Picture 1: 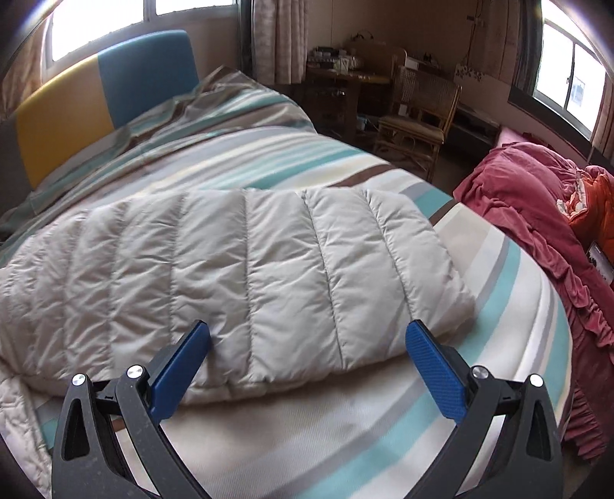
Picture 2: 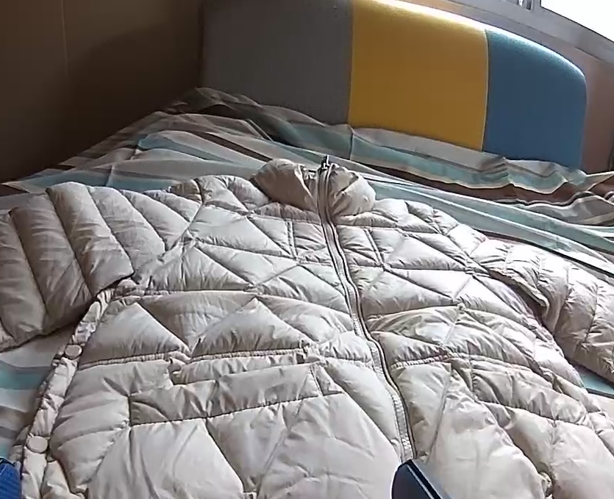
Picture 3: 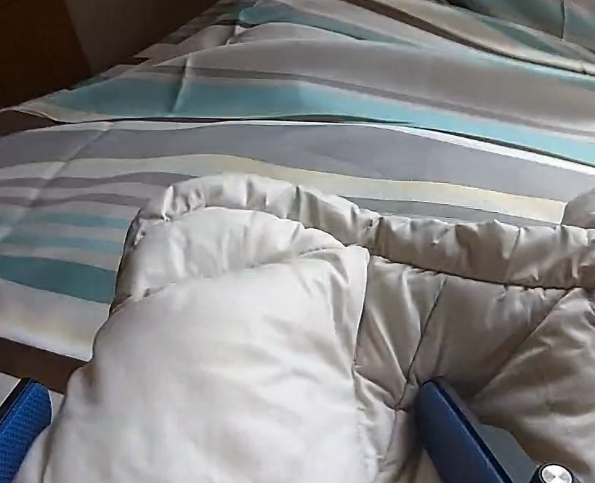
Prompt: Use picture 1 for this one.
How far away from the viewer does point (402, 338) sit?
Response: About 117 millimeters.

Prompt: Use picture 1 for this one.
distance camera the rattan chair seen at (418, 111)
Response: About 1156 millimeters.

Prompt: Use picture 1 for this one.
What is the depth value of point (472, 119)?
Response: About 1422 millimeters.

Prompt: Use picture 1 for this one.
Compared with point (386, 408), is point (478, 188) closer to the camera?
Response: No.

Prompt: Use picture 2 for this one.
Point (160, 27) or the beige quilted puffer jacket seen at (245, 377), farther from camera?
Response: Point (160, 27).

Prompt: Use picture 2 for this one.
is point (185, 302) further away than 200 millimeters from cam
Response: Yes.

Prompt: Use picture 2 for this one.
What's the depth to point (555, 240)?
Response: About 844 millimeters.

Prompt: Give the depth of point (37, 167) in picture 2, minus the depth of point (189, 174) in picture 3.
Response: 1301 millimeters.

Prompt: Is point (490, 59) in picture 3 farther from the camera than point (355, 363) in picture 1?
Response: Yes.

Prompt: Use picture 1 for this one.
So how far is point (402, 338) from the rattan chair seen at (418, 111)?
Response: About 1553 millimeters.

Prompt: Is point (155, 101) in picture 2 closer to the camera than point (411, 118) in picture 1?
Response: No.

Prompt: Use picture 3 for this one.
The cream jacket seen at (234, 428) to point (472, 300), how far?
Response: About 70 millimeters.

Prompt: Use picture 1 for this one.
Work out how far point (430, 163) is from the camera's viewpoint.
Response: About 1065 millimeters.

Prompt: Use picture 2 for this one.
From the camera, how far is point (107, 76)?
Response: About 1381 millimeters.

